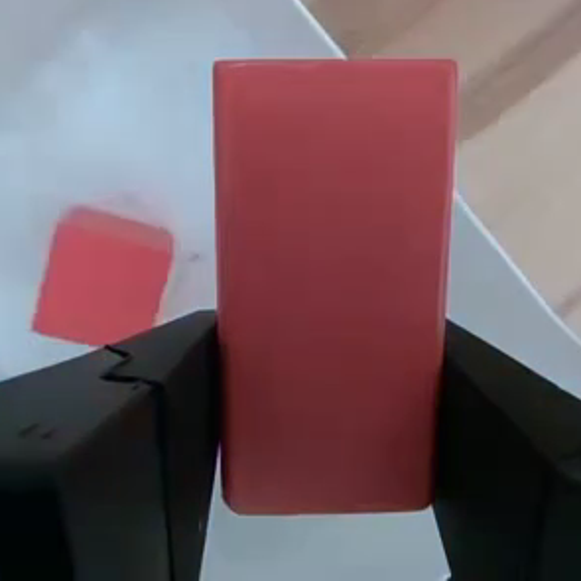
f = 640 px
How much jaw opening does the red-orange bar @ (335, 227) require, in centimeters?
3.0 centimeters
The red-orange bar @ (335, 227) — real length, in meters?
0.061 meters
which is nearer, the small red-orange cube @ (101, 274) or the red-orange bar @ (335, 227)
The red-orange bar
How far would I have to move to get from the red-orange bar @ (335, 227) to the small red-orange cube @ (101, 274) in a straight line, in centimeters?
9.6 centimeters
